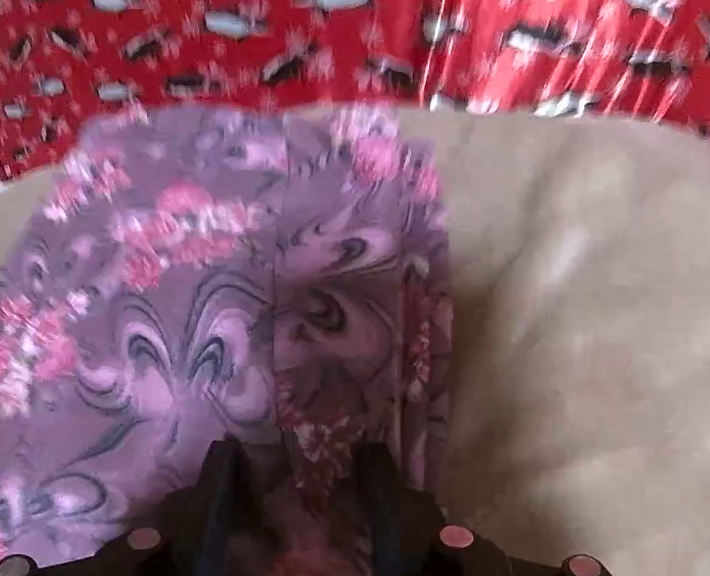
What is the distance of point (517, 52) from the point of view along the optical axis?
258 millimetres

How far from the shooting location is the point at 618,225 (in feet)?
0.558

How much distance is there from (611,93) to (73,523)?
38.1 cm

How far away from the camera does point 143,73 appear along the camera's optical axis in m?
0.323

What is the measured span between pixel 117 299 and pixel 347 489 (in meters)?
0.106

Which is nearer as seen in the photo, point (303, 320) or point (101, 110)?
point (303, 320)

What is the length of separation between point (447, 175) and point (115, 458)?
0.187 metres

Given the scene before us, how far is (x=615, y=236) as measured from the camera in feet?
0.549

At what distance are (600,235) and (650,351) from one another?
5.7 centimetres

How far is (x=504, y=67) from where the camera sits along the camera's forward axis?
0.270m

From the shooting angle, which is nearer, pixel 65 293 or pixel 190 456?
pixel 190 456

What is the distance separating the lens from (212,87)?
331 mm

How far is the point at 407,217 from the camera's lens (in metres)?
0.162

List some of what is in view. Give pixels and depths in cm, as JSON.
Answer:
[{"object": "garment", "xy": [178, 316], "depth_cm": 13.8}]

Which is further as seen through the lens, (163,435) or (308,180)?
(308,180)

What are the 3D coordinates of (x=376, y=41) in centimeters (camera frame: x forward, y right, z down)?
(27.7, 2.0, -17.4)

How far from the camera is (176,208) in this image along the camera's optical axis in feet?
0.560

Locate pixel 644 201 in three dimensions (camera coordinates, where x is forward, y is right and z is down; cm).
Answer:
(17.4, 13.8, -4.4)
